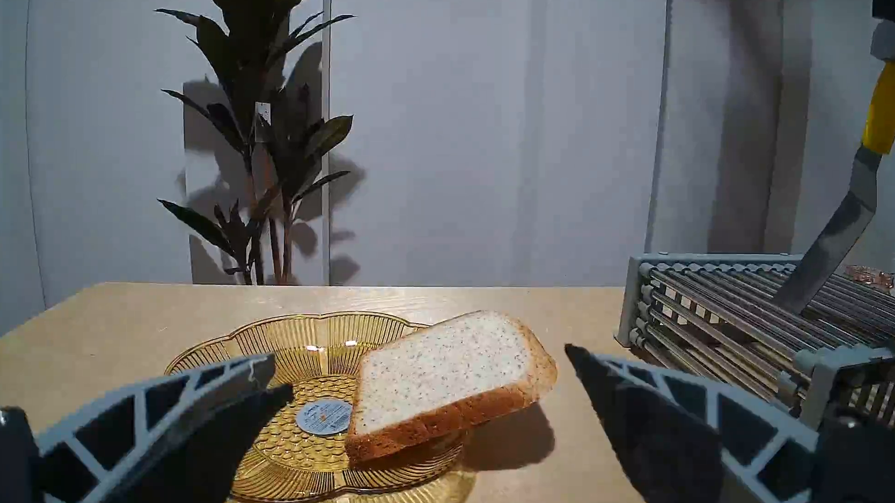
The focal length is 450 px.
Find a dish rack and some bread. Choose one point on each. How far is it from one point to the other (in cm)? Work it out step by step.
Dish rack: pixel (751, 351), depth ≈ 26.2 cm
Bread: pixel (465, 370), depth ≈ 28.2 cm
Difference across the image ≈ 18.2 cm
Depth difference = 28.2 - 26.2 = 2.0 cm
Total distance = sqrt(difference across the image^2 + depth difference^2) = sqrt(18.2^2 + 2.0^2) = 18.3 cm
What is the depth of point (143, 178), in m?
1.682
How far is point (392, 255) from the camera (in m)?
1.872
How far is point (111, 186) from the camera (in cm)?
167.4
